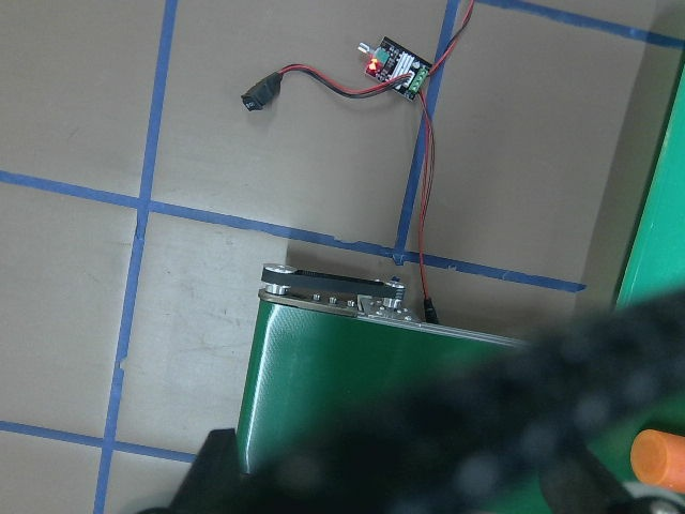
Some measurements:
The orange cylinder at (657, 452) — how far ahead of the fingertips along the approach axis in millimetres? 226
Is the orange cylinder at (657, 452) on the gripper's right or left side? right
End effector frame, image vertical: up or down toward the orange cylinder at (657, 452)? down
